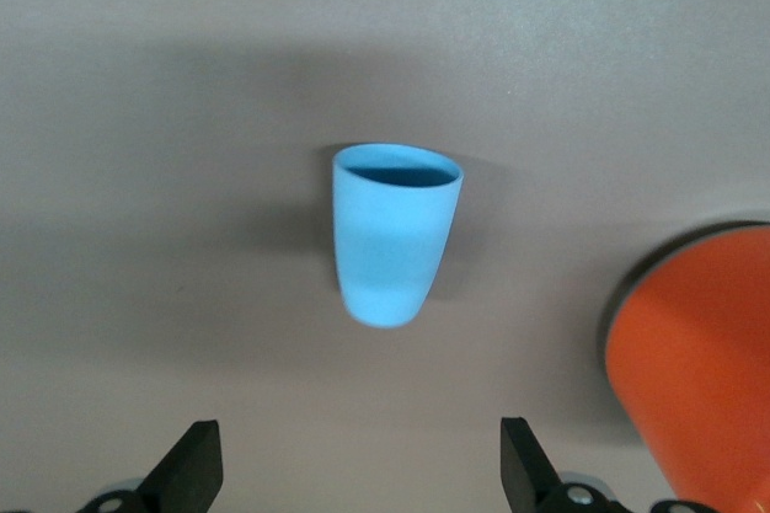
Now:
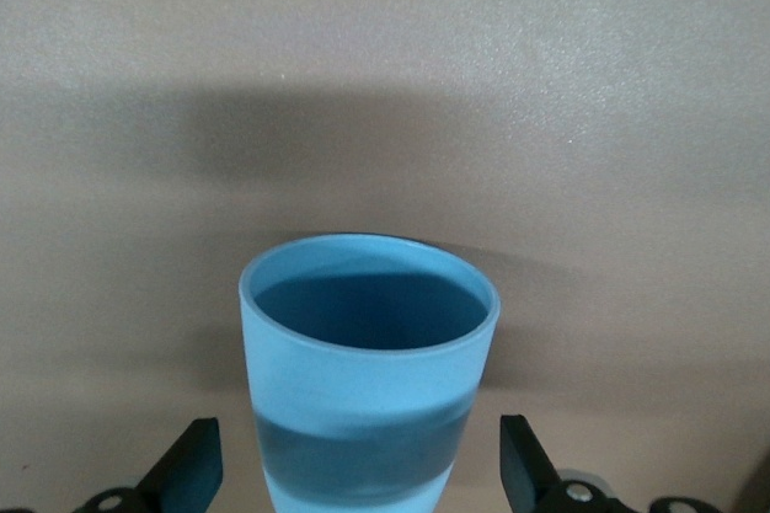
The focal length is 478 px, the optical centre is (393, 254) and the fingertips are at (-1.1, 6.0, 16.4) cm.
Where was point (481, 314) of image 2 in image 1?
[453, 179]
